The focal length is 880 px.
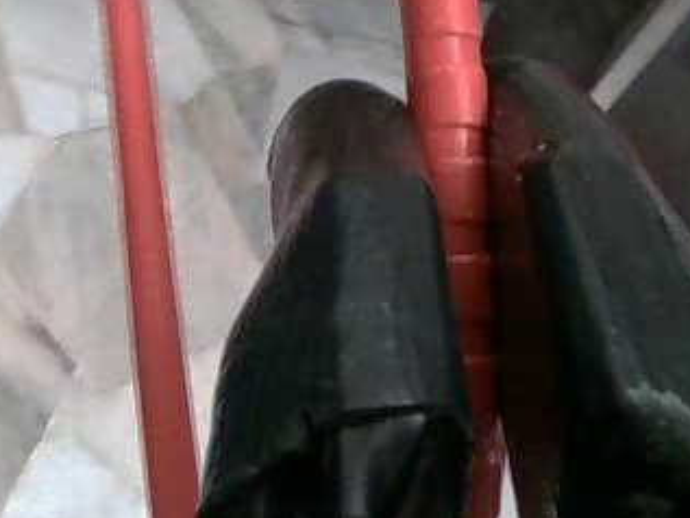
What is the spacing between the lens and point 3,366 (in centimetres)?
80.7

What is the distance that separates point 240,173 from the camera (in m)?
1.07

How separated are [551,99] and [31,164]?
3.105 ft

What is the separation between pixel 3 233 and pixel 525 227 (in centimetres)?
89.4

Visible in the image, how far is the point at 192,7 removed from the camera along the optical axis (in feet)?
4.01

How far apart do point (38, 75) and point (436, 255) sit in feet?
3.46

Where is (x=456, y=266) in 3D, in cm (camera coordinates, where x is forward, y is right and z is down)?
(8.0, 1.0, 0.1)

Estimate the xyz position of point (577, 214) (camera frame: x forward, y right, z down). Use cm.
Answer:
(6.7, 1.7, -0.4)

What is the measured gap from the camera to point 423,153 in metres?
0.08

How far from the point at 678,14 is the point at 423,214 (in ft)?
1.95

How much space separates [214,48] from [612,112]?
676mm

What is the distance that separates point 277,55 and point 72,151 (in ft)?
1.22

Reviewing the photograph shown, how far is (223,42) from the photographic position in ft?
3.94

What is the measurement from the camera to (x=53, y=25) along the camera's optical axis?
3.564ft

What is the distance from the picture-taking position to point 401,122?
0.08 meters

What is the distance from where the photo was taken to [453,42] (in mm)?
86

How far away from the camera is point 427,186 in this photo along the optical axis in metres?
0.07

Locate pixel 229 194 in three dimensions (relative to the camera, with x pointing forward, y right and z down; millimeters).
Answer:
(1042, -139, -78)
